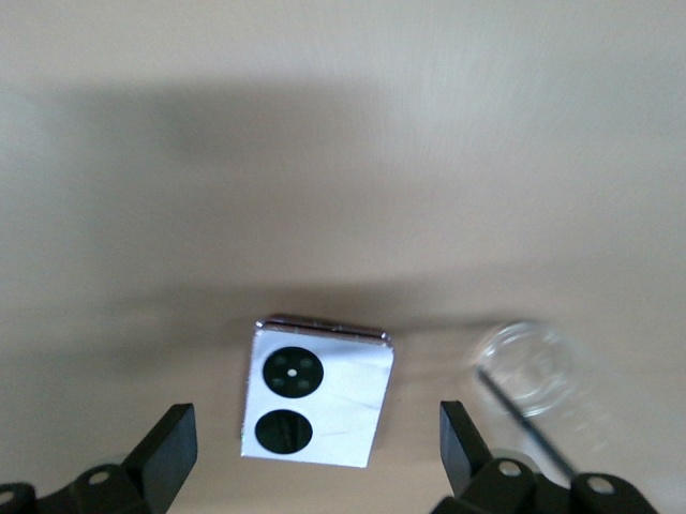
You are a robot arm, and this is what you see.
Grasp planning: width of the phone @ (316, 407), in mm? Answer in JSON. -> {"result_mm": 78}
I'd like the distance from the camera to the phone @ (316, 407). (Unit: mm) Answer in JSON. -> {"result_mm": 238}
